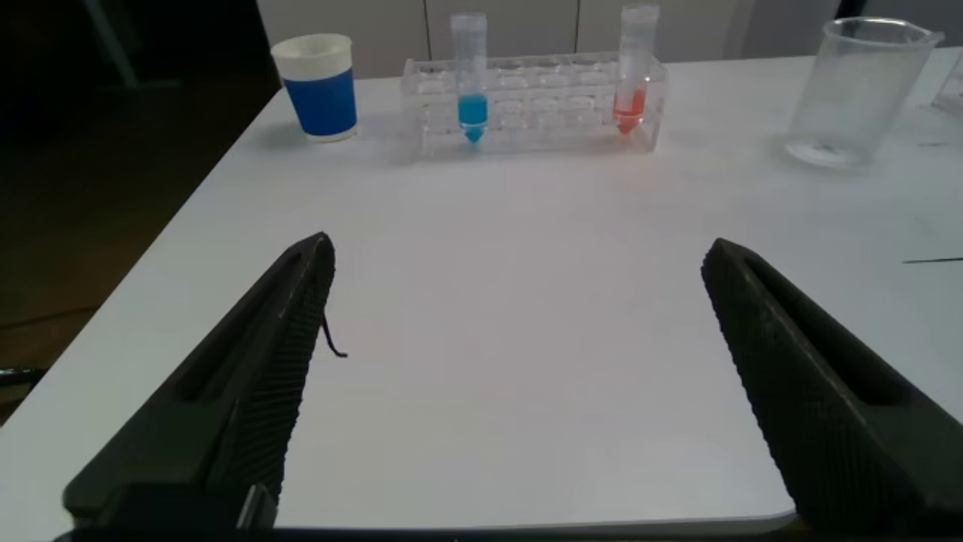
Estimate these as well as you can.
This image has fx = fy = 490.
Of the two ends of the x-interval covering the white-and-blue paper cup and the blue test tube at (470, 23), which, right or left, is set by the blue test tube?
Right

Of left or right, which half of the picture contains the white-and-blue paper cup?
Left

